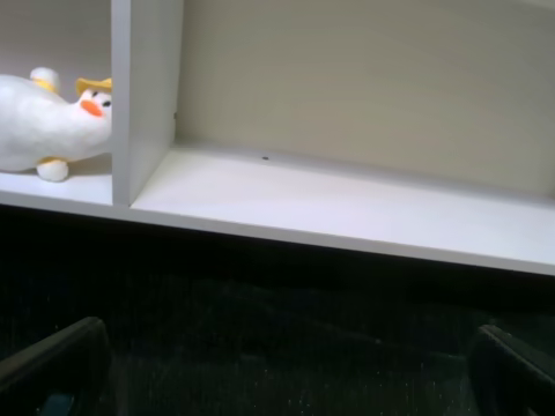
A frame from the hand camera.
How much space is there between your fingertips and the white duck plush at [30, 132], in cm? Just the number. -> 27.7
